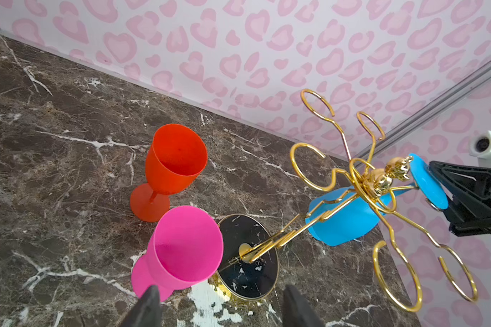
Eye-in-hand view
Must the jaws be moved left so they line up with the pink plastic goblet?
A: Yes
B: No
A
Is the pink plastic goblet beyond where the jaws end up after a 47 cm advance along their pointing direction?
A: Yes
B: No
B
